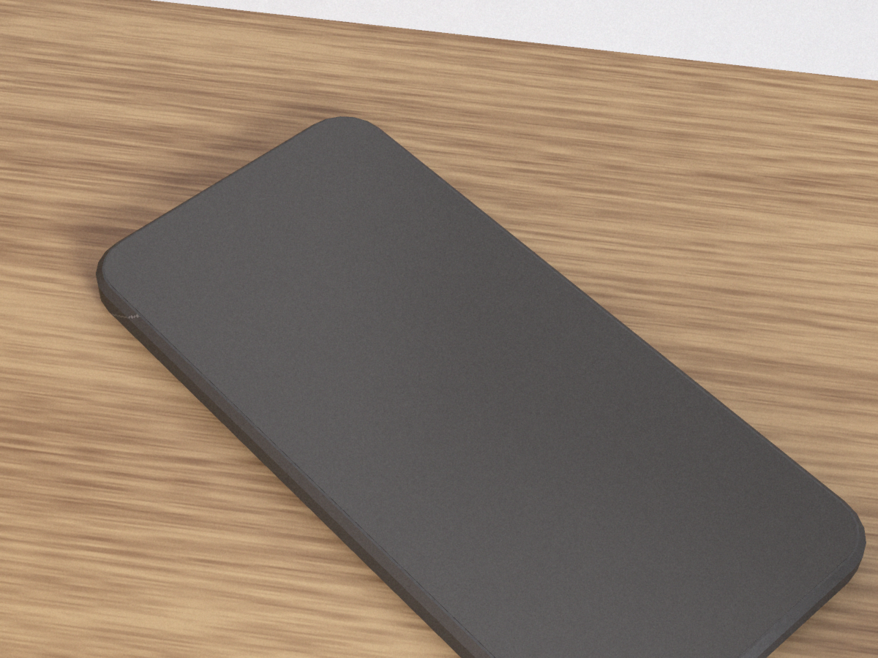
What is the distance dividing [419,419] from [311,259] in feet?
0.157

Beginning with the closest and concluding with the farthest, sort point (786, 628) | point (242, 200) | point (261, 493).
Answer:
1. point (786, 628)
2. point (261, 493)
3. point (242, 200)

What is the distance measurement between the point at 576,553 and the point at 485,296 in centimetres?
6.5

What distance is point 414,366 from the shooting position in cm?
34.5

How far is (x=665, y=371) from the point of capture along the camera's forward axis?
1.135 feet

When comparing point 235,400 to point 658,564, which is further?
point 235,400

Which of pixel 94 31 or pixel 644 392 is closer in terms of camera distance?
pixel 644 392

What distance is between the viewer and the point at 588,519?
32.3 centimetres

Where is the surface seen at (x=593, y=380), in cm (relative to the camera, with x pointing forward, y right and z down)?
(34.4, 3.1, 1.0)

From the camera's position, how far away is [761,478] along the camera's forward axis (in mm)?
330

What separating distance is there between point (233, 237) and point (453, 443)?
0.071 meters

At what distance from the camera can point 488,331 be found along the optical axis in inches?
13.84

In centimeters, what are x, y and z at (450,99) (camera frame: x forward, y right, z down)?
(40.7, 0.3, -5.5)

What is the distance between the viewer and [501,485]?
32.8cm

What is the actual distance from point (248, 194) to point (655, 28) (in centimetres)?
153.3

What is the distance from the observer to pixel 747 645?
1.007 feet

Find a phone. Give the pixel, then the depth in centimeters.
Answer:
[475, 414], 33.8 centimeters

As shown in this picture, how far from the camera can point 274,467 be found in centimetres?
33.4
